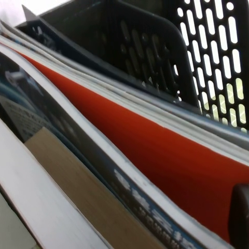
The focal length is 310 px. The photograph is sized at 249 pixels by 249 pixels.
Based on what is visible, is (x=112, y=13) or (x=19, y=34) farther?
(x=112, y=13)

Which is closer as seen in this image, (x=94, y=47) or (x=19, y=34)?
(x=19, y=34)

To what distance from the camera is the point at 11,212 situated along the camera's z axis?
37.3 centimetres

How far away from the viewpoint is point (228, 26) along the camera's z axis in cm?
28.0

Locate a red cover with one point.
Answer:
(136, 135)

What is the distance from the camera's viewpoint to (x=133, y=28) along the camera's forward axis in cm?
25.7

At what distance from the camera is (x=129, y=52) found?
0.910ft

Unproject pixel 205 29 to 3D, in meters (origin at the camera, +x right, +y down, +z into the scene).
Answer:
(0.076, -0.089, 0.298)

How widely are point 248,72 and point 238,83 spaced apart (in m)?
0.02

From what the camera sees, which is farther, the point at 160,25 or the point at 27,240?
the point at 27,240

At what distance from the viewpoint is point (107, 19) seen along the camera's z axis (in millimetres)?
271

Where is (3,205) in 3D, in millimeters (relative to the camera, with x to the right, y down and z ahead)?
(-135, 91, 357)

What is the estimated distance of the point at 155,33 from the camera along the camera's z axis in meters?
0.24

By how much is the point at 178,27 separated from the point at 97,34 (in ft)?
0.29

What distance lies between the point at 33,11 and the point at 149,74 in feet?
0.35

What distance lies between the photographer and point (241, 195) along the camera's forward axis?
101 mm

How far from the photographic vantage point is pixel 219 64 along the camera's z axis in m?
0.31

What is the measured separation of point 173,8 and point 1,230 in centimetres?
31.2
